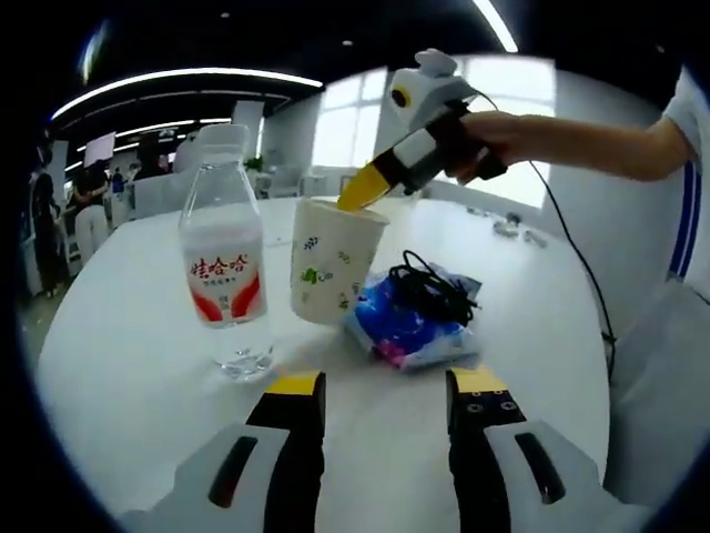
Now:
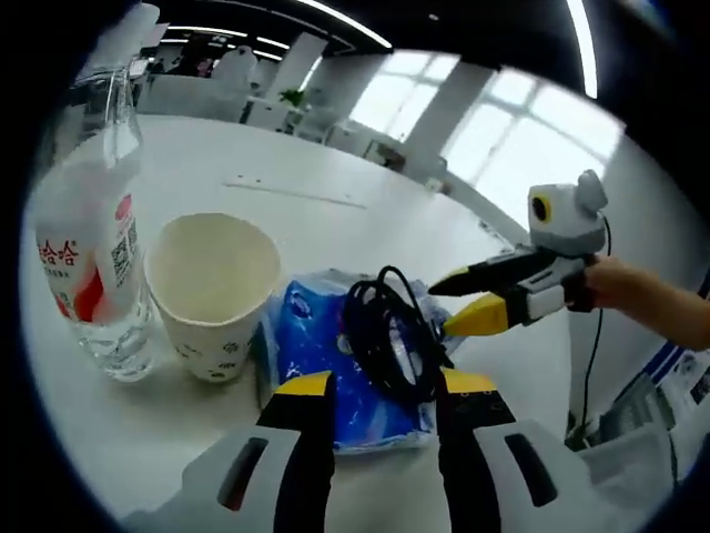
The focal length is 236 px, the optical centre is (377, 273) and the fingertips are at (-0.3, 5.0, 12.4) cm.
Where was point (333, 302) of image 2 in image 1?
[380, 285]
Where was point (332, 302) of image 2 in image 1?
[380, 285]
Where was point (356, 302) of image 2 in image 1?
[395, 278]
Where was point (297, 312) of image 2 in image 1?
[361, 299]
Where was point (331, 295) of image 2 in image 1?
[377, 283]
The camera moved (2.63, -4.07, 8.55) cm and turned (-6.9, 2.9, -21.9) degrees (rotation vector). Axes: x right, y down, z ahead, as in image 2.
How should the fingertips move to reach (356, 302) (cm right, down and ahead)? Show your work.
In image 1: (395, 278)
Lens distortion: small
Without the rotation = (395, 278) rotated by (6.9, -2.9, 21.9) degrees = (386, 254)
Disparity in y = 254 - 302 = -48 px
Pixels from centre = 254 - 273 = -19 px
Depth = (focal length * move down - pixels from centre * move ahead) / disparity = (236 * (-4.07) - (-19) * 8.55) / (-48) = (-960.52 - (-162.45)) / (-48) = -798.07 / (-48) = 16.6 cm
Right of the camera = (x - centre x) * depth / focal length = (356 - 377) * 16.6 / 236 = -1.5 cm
Down from the camera = (y - centre y) * depth / focal length = (302 - 273) * 16.6 / 236 = 2.0 cm
Offset = (right, down, depth) - fingertips = (-1.5, 2.0, 16.6) - (-0.3, 5.0, 12.4) = (-1.2, -3.0, 4.2) cm
If I closed now, would that point be between the fingertips? no
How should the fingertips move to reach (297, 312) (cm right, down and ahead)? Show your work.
In image 1: (361, 299)
Lens distortion: small
Without the rotation = (361, 299) rotated by (6.9, -2.9, 21.9) degrees = (346, 261)
Disparity in y = 261 - 312 = -51 px
Pixels from centre = 261 - 273 = -12 px
Depth = (focal length * move down - pixels from centre * move ahead) / disparity = (236 * (-4.07) - (-12) * 8.55) / (-51) = (-960.52 - (-102.6)) / (-51) = -857.92 / (-51) = 16.8 cm
Right of the camera ≈ -5.9 cm
Down from the camera ≈ 2.9 cm
Offset = (right, down, depth) - fingertips = (-5.9, 2.9, 16.8) - (-0.3, 5.0, 12.4) = (-5.6, -2.1, 4.4) cm
If I closed now, would that point be between the fingertips? no
